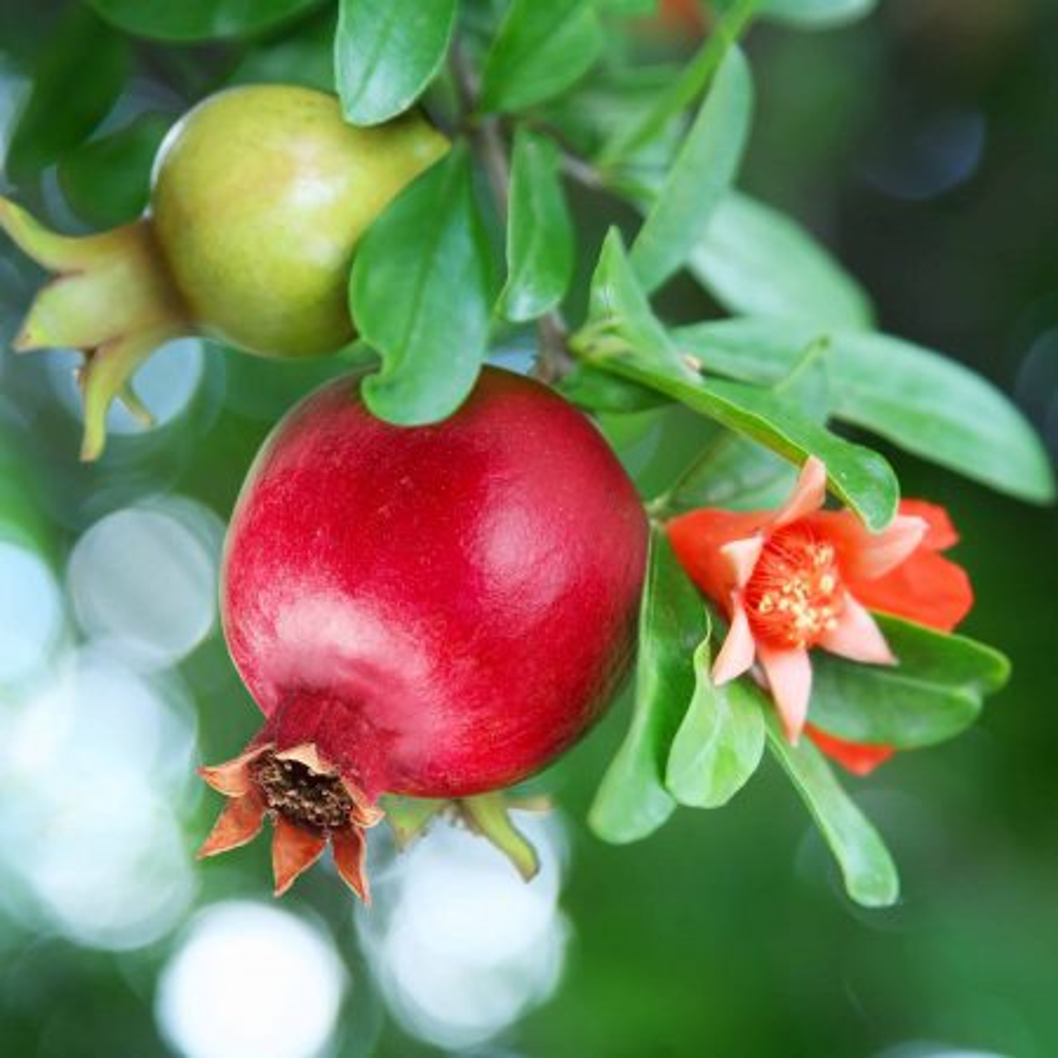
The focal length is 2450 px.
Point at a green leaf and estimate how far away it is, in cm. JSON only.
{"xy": [722, 400], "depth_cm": 40.3}
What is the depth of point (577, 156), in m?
0.571
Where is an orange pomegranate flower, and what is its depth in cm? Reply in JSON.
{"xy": [817, 591], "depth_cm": 43.0}
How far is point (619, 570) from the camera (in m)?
0.420
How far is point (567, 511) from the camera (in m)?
0.412
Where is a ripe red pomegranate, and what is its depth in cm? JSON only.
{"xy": [419, 610], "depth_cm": 39.9}
